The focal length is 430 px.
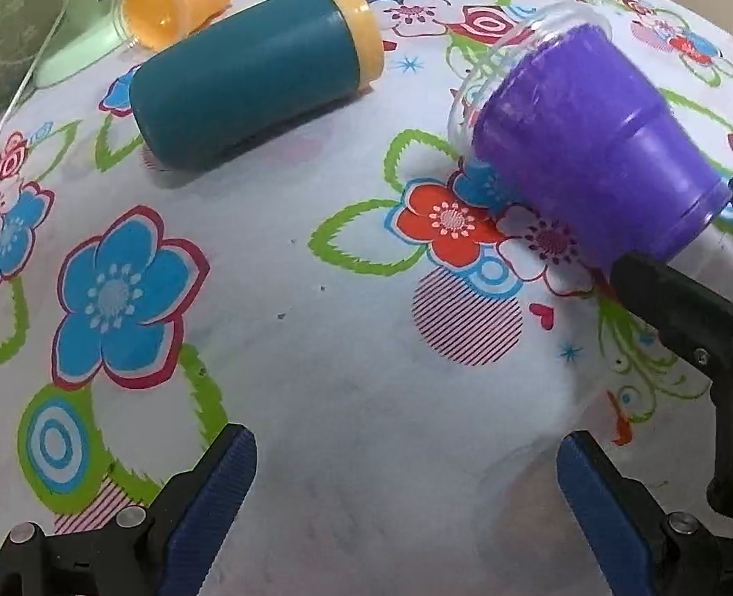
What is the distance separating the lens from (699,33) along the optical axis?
0.227 meters

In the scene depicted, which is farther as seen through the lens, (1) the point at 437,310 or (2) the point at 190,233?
(2) the point at 190,233

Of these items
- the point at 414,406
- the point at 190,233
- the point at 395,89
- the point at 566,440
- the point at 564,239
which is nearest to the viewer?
the point at 566,440

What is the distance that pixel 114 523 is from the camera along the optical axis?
69 millimetres

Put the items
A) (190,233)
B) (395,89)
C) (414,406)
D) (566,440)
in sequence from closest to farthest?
(566,440) → (414,406) → (190,233) → (395,89)

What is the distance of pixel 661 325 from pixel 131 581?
13.1cm

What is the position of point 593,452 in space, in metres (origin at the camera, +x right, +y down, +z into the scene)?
(0.057, 0.040, 0.093)

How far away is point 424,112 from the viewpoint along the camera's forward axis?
0.611ft

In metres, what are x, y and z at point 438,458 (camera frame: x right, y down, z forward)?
(0.021, 0.047, 0.118)

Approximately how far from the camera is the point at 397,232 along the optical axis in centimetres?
15.6

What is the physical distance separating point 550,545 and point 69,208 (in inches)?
10.60

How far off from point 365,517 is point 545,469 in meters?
0.056

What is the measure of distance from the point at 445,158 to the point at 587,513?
0.467ft

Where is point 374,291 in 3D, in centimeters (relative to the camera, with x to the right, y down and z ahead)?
(0.3, -0.2, 14.6)

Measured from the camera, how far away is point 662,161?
0.096m

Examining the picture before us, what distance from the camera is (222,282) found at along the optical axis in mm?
155

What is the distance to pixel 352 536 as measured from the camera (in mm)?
111

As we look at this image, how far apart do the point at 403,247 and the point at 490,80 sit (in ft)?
0.217

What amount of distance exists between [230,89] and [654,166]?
6.11 inches

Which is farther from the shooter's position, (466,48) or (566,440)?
(466,48)

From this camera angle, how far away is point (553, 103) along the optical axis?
0.107 m

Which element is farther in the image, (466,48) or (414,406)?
(466,48)

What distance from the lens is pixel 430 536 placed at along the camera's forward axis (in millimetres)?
108
